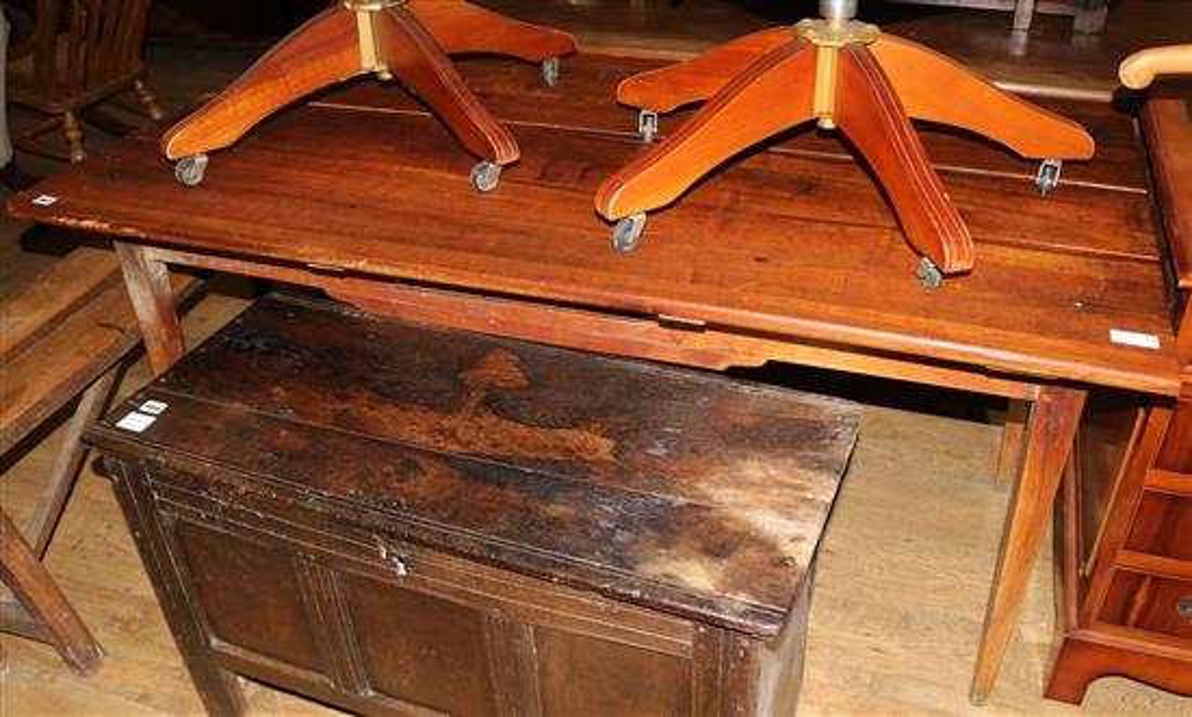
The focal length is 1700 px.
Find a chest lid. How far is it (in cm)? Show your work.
Location: (512, 453)
Edge pixels: (135, 395), (824, 512)
Apparent size = sqrt((824 - 135)**2 + (512 - 395)**2) = 699 px
True size ~ 98.5 cm
Depth = focal length * true size / apparent size = 1700 * 98.5 / 699 = 239.6 cm
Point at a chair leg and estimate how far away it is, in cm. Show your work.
Location: (976, 102)
Edge pixels: (872, 50), (1089, 157)
Apparent size = sqrt((1089 - 872)**2 + (157 - 50)**2) = 242 px
True size ~ 34.8 cm
Depth = focal length * true size / apparent size = 1700 * 34.8 / 242 = 244.5 cm
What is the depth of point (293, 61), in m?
2.661
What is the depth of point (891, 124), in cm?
230.3
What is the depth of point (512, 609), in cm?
230.5
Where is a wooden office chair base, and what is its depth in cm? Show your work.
Location: (844, 102)
Edge pixels: (618, 98), (1091, 137)
Apparent size = sqrt((1091 - 618)**2 + (137 - 98)**2) = 475 px
True size ~ 66.3 cm
Depth = focal length * true size / apparent size = 1700 * 66.3 / 475 = 237.3 cm
